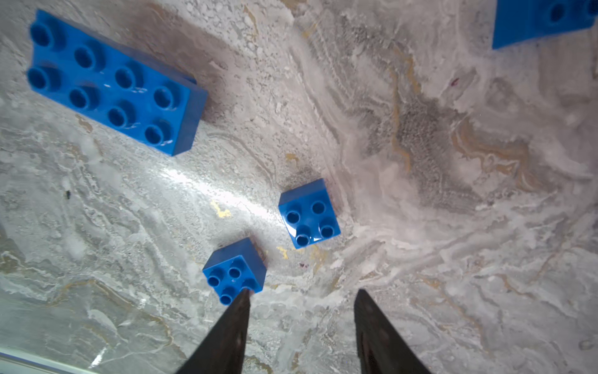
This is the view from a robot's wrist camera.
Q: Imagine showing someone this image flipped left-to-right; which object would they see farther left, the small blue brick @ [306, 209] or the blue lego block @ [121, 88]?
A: the small blue brick
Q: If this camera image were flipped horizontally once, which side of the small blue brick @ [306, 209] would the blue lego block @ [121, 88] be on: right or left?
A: right
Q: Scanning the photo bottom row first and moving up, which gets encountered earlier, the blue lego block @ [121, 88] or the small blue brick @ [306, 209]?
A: the small blue brick
